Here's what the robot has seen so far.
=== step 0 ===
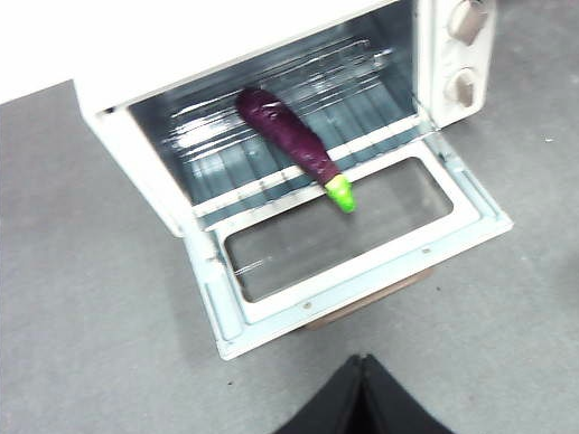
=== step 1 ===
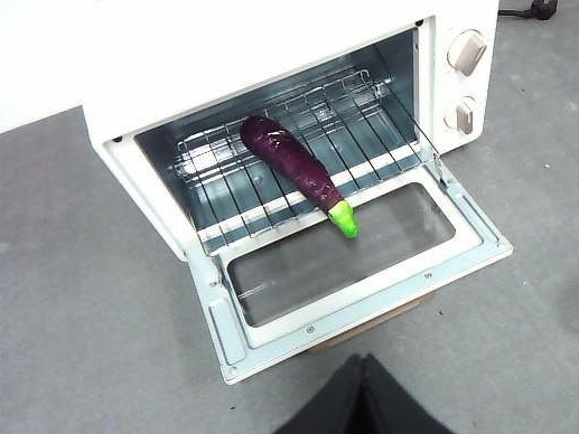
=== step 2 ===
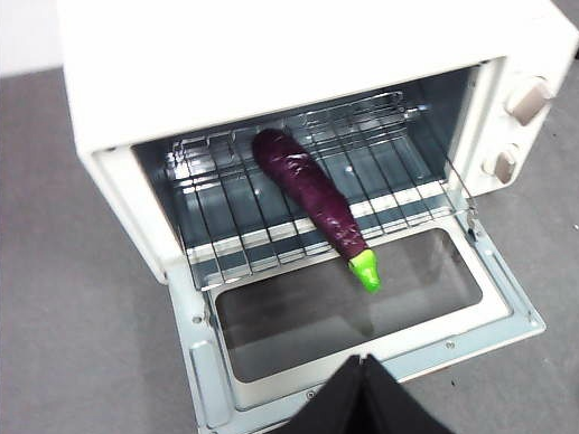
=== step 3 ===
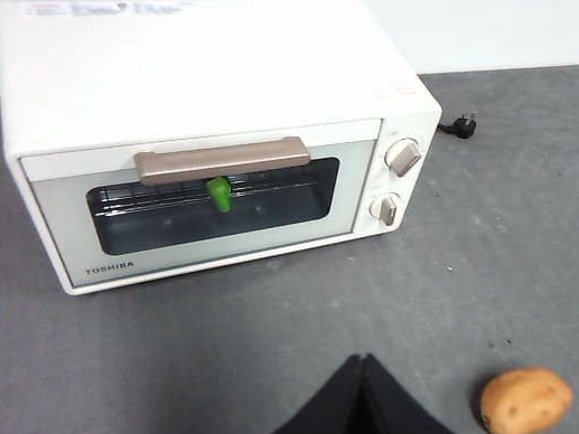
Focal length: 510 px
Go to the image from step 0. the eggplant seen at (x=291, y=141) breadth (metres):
0.033
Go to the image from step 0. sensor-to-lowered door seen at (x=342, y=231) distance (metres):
0.551
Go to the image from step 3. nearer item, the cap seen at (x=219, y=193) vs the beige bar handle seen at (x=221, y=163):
beige bar handle
